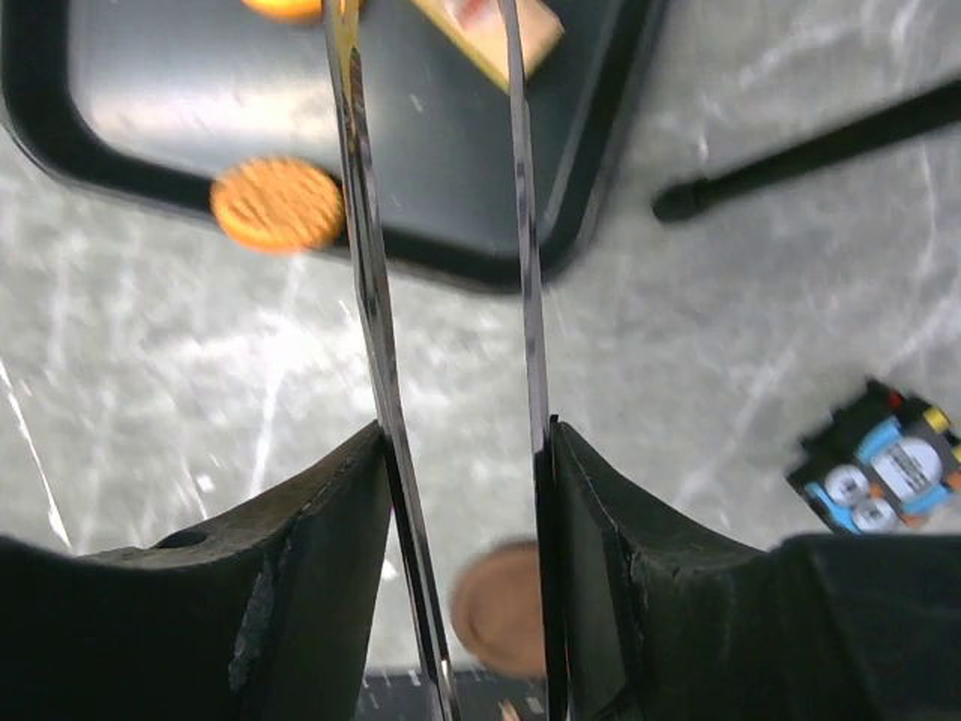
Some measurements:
If the camera pans right, does the round orange biscuit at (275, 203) leave the frame later or earlier than whatever is at the centre right now?
(A) later
(B) earlier
Answer: (B)
Which way does the round orange biscuit travel if it's shoved outward, away from the photo's middle, right or left?
(A) left
(B) right
Answer: (A)
